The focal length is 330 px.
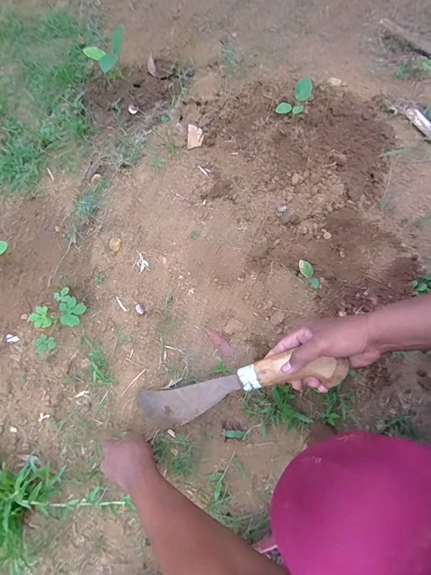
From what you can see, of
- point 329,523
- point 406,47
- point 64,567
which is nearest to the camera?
point 329,523

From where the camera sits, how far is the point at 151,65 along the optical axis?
40.43 inches

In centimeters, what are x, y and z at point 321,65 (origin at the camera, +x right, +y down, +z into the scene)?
(28.9, -60.5, 89.6)

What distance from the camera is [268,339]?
1.993ft

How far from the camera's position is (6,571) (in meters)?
0.528

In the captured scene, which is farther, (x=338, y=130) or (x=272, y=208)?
(x=338, y=130)

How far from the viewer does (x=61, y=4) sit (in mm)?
1154

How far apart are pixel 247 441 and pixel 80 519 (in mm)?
308

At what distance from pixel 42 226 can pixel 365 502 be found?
0.720 m

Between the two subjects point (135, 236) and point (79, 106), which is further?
point (79, 106)

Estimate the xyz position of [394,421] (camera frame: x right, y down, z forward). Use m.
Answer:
(0.323, 0.241, 0.594)

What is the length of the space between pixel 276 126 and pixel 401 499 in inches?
25.77

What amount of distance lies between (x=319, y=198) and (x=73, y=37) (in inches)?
39.43

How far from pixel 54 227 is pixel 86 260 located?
0.388ft

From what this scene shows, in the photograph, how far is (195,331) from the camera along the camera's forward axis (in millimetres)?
622

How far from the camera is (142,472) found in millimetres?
442

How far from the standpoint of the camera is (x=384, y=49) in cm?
94.8

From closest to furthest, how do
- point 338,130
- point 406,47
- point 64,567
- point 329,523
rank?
point 329,523
point 64,567
point 338,130
point 406,47

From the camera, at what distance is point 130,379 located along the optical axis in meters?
0.601

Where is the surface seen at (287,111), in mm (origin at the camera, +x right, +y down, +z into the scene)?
(146, -353, 661)

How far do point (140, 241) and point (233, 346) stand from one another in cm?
27.8

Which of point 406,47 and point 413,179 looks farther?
point 406,47

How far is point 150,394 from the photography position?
22.69 inches
